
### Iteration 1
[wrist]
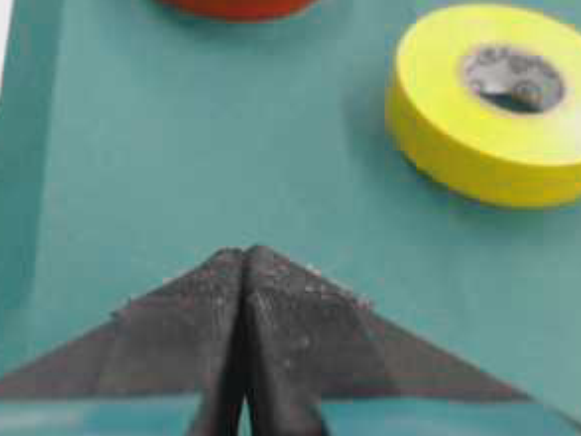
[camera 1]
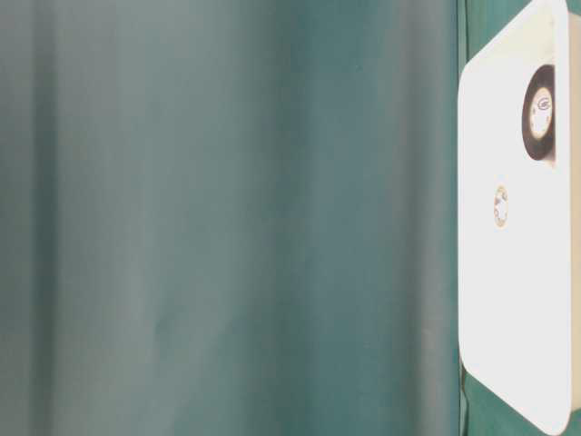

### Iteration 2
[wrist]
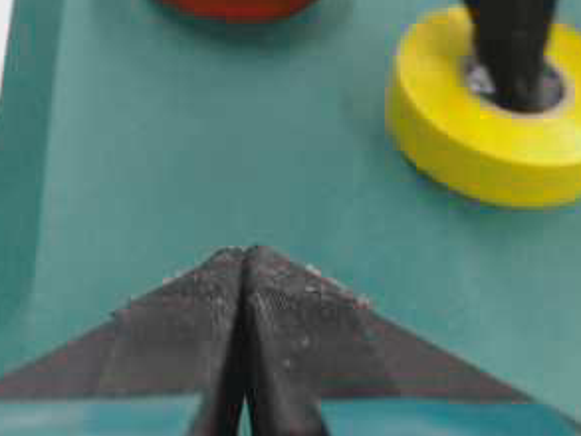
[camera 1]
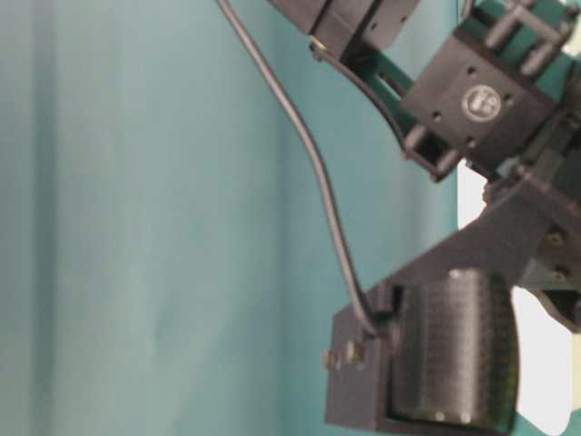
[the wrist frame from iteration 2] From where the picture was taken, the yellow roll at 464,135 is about 15 inches away.
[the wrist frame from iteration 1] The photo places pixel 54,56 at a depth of 15 inches.
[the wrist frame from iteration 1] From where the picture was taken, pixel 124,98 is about 15 inches away.
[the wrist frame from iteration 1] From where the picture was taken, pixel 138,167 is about 14 inches away.
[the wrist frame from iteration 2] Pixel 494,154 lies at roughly 15 inches from the camera.
